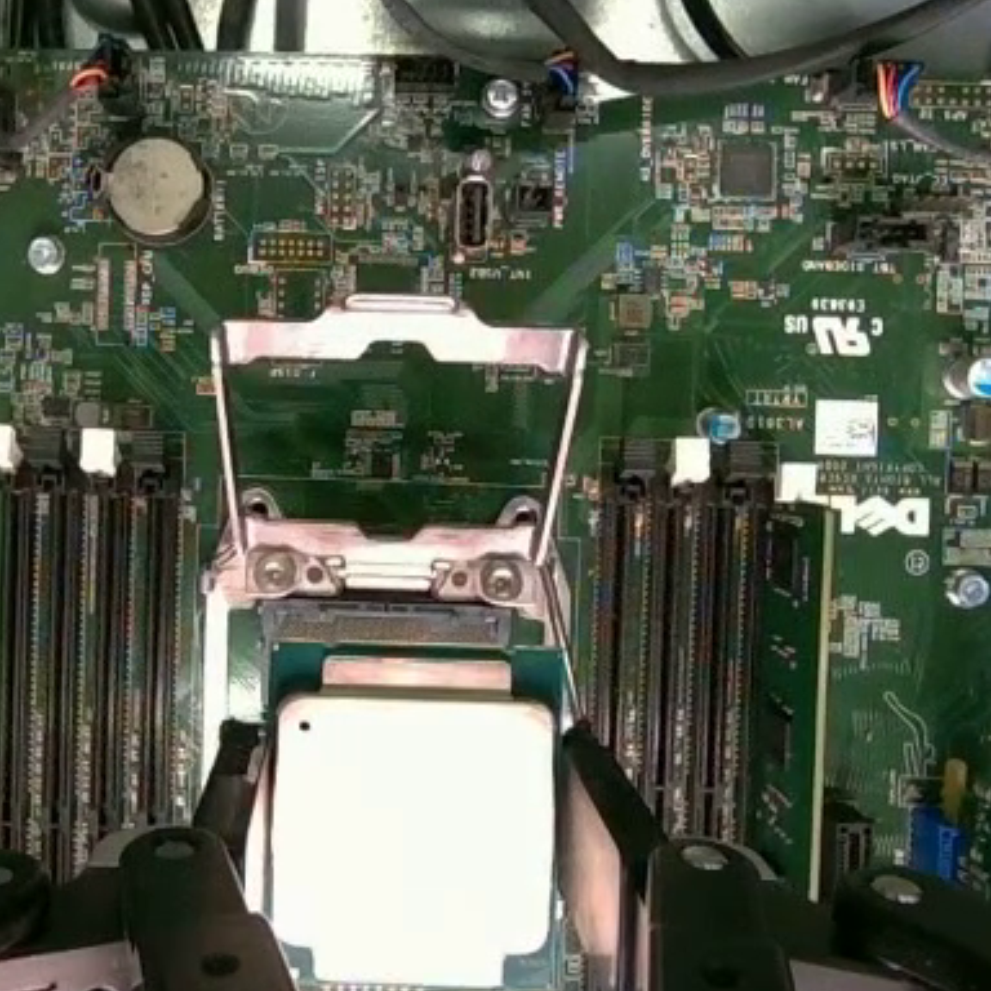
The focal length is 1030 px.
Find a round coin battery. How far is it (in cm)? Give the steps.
Position in the image: (156, 184)
Opposite edges: (115, 147), (195, 228)
Size in the image = √((195 − 115)² + (228 − 147)²) = 114 px
Physical size ≈ 2.4 cm
Distance = focal length × physical size / size in the image = 1030 × 2.4 / 114 = 21.7 cm
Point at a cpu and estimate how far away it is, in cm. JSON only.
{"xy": [409, 834], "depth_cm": 14.8}
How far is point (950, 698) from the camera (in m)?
0.214
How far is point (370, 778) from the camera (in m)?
0.148
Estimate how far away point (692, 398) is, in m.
0.215
